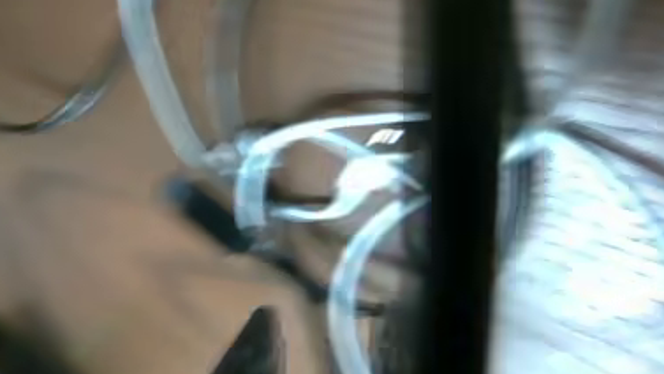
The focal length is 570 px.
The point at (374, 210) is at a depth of 17 centimetres.
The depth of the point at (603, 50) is 12 centimetres.
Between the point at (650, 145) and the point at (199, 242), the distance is 17 centimetres.
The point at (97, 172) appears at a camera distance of 26 centimetres.
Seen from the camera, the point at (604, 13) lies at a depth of 11 centimetres.
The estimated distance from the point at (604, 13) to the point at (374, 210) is 8 centimetres.
